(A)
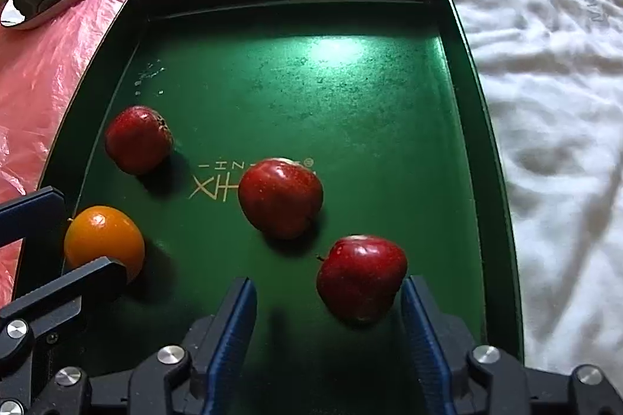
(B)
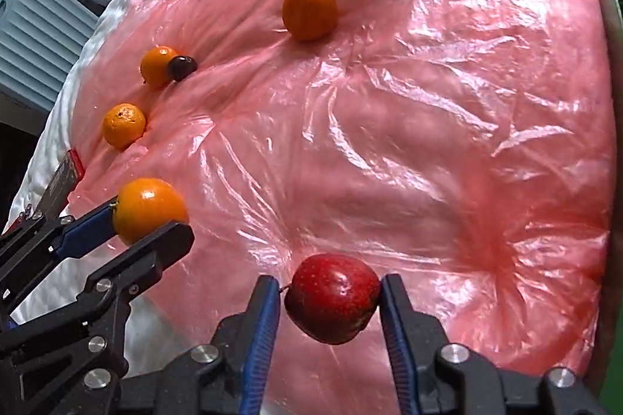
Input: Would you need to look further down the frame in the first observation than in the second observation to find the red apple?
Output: No
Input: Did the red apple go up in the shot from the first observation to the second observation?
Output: No
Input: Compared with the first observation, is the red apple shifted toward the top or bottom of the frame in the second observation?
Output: Bottom
